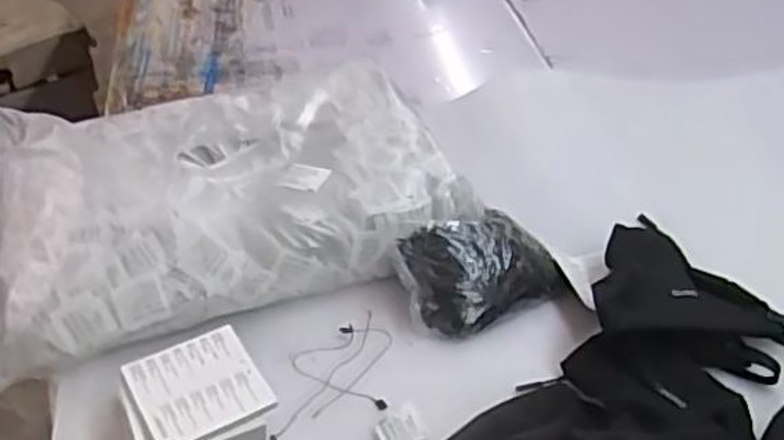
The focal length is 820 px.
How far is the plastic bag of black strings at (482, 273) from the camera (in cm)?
78.8
